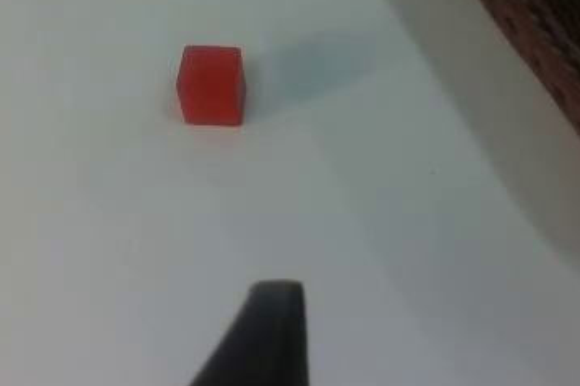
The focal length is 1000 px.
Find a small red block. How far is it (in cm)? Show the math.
Location: (210, 85)
Opposite edges: (210, 46), (210, 124)
Size in the image = 124 - 46 = 78 px
True size ≈ 3.9 cm
Distance = focal length * true size / size in the image = 1000 * 3.9 / 78 = 50.0 cm
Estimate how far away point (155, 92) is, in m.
0.514
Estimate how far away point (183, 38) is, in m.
0.538
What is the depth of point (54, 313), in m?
0.435
